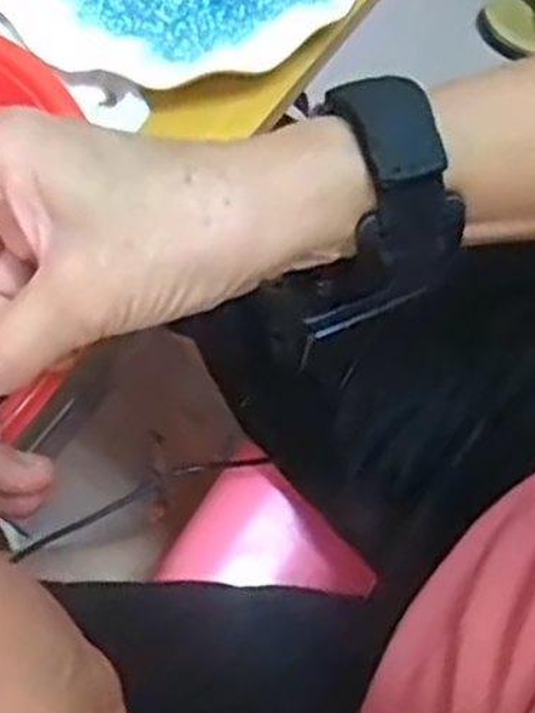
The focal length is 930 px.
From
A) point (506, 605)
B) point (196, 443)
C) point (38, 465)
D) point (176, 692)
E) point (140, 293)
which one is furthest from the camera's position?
point (196, 443)

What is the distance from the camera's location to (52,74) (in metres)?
0.389

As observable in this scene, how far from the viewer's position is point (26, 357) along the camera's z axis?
256 mm

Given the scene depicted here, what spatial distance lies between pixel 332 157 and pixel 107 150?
6.3cm

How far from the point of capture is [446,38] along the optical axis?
1.117 metres

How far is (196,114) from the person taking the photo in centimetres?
41.4

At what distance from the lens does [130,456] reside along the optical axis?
825mm

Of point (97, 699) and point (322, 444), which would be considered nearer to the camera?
point (97, 699)

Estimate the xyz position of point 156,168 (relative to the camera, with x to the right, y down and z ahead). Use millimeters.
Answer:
(-31, -52, 252)

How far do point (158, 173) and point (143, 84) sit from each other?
6.43 inches

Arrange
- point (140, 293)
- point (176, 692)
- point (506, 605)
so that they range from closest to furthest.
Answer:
point (140, 293) → point (506, 605) → point (176, 692)

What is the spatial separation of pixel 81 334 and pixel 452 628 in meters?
0.182

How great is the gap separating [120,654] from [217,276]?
0.897 feet

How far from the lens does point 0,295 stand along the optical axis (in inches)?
11.36

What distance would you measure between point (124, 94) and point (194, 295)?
0.187m

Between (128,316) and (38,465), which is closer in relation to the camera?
(128,316)

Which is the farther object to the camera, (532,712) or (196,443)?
(196,443)

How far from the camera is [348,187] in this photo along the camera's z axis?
26.0 centimetres

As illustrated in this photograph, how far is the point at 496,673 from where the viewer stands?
12.75 inches

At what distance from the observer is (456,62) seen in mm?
1121

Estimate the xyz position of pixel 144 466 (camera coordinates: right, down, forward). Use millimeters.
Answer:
(-109, 97, 827)

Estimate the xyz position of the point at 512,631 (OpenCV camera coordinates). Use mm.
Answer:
(83, 93, 326)

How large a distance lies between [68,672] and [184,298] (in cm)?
10.9
